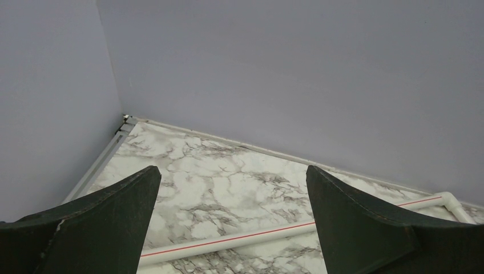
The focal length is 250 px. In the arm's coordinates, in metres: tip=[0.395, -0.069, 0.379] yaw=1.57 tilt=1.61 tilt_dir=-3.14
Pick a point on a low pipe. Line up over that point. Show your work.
Low pipe: pixel (158, 255)
Going straight down, the gripper lands: below the image
Gap right in the image ≈ -0.082 m
Gap up in the image ≈ 0.058 m
Image right, in the arm's axes = (cos(yaw), sin(yaw)) = (cos(1.57), sin(1.57)) = (0.001, 1.000)
Image up, in the arm's axes = (-sin(yaw), cos(yaw)) = (-1.000, 0.001)
Move = gap right × image right + gap up × image up = -0.082 × (0.001, 1.000) + 0.058 × (-1.000, 0.001) = (-0.058, -0.082) m
New position = tip + move = (0.395, -0.069) + (-0.058, -0.082) = (0.337, -0.151) m
Length of the move = √((-0.058)² + (-0.082)²) = 0.100 m
Lined up already (within 0.02 m)? 0.100 ≥ 0.02, so no
